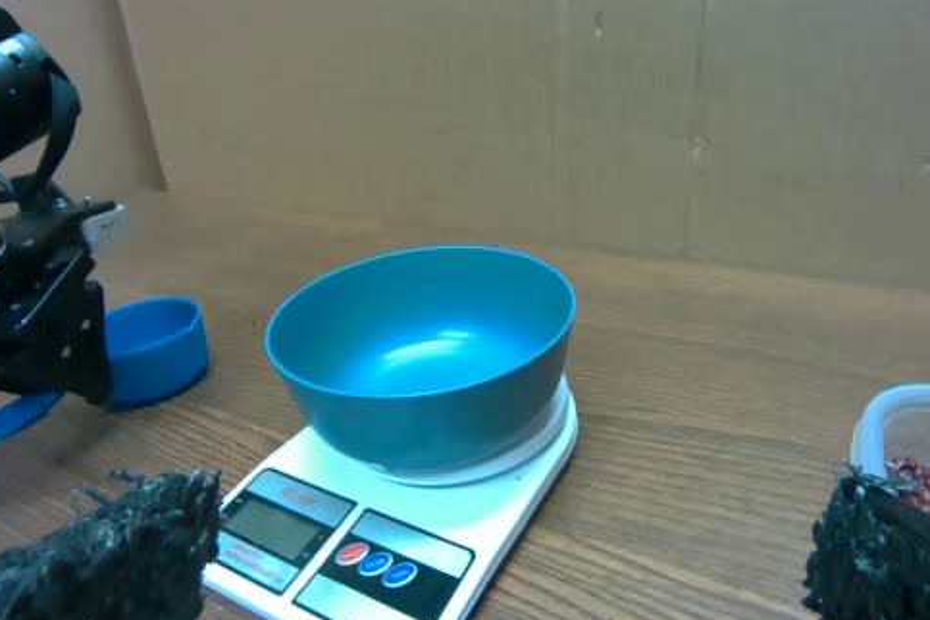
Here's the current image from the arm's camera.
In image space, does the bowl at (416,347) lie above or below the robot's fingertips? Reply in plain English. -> The bowl at (416,347) appears above the robot's fingertips in the picture.
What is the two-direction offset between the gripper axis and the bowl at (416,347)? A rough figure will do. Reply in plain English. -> In the tool frame, pointing the fingers straight at the bowl at (416,347) calls for a shift of 7 centimeters to the left and 14 centimeters down.
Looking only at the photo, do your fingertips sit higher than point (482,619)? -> Yes.
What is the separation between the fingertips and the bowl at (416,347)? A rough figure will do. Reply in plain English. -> Measured from the fingertips, the bowl at (416,347) is 33 centimeters away.
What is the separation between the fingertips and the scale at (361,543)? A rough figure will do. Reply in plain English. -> Measured from the fingertips, the scale at (361,543) is 24 centimeters away.
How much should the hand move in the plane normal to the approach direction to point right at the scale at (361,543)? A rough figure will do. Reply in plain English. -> Aligning the claw with the scale at (361,543) in the end effector's frame takes 8 centimeters to the left and 17 centimeters down.
